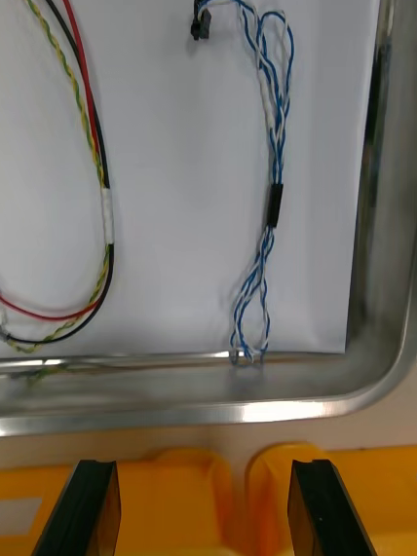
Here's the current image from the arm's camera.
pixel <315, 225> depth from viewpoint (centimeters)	17.9
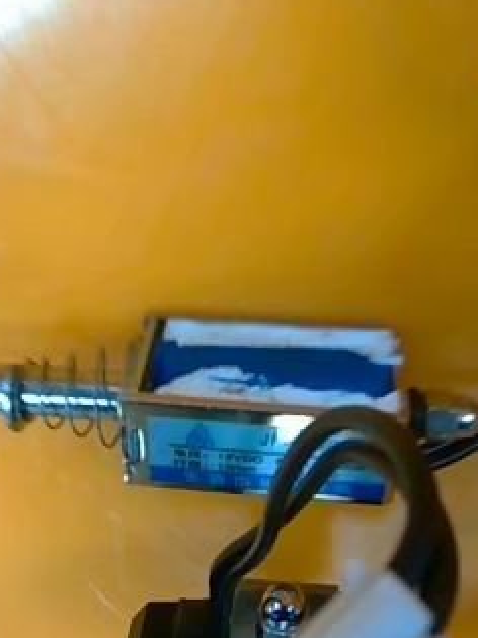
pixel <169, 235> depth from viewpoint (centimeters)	9.1
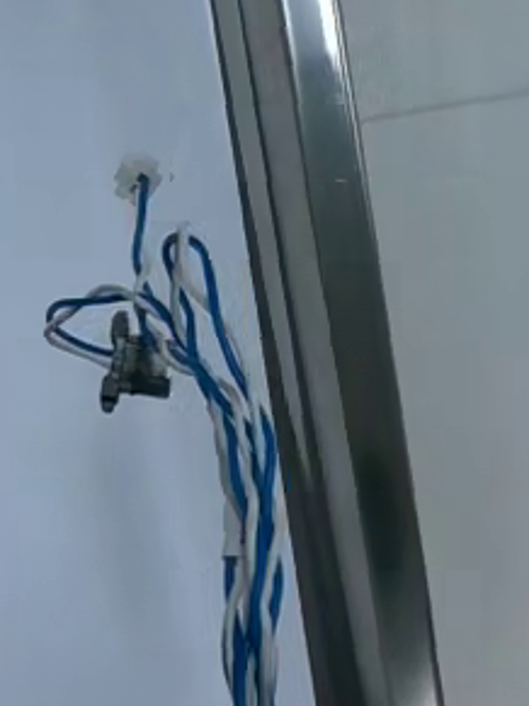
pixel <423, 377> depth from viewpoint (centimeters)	22.7
